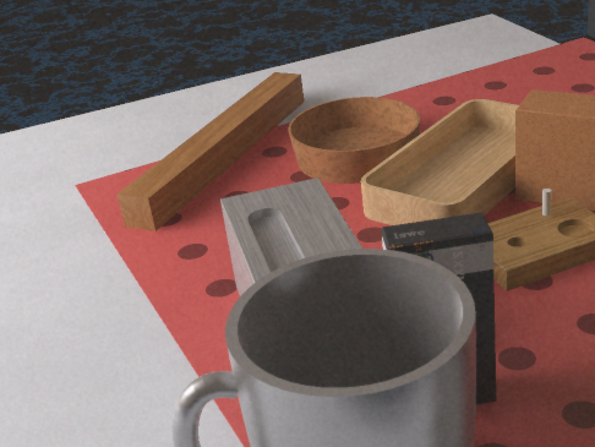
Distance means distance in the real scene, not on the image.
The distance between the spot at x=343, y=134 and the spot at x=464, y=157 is 10 centimeters.
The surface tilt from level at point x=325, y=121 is 83°.
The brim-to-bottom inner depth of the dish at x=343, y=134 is 2 centimeters.
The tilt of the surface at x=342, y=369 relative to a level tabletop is 87°.
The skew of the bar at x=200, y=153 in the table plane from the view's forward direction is 31°.
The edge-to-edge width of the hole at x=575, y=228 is 2 centimeters.
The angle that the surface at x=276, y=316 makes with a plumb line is 1°.
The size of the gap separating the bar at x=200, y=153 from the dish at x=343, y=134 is 4 centimeters.
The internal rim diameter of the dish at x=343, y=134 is 9 centimeters.
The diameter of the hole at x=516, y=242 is 1 centimeter.
